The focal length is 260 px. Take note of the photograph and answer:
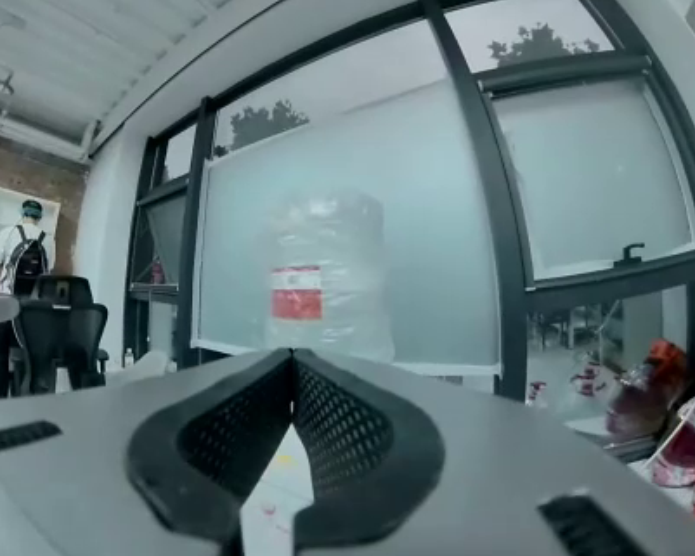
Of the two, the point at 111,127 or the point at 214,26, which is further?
the point at 111,127

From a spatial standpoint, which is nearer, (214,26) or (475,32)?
(475,32)

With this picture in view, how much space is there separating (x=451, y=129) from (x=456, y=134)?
34 millimetres

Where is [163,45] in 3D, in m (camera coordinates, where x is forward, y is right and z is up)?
(1.158, -1.329, 1.713)

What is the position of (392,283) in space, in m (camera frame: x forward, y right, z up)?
(1.088, 0.183, -0.023)

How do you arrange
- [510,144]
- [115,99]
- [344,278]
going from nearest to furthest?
[344,278]
[510,144]
[115,99]

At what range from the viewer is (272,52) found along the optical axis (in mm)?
1235

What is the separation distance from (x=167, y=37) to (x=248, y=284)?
6.342 feet

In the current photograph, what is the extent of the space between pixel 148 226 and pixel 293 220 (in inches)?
87.56

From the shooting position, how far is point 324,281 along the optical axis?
478 mm

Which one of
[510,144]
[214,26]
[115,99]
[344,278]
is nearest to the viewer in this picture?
[344,278]

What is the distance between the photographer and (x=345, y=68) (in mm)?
1198

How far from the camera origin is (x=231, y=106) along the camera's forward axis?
5.109ft

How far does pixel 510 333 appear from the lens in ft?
2.827

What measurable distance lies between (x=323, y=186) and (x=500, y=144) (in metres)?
0.780

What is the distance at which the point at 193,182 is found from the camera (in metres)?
1.501

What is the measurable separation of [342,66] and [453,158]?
877 millimetres

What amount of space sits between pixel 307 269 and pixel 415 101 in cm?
102.3

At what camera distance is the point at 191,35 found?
1.130 metres

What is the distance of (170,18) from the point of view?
0.952m

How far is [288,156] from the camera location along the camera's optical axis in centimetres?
128.8

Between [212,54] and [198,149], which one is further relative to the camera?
[198,149]

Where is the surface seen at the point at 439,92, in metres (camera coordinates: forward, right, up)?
(0.979, 0.445, 0.794)
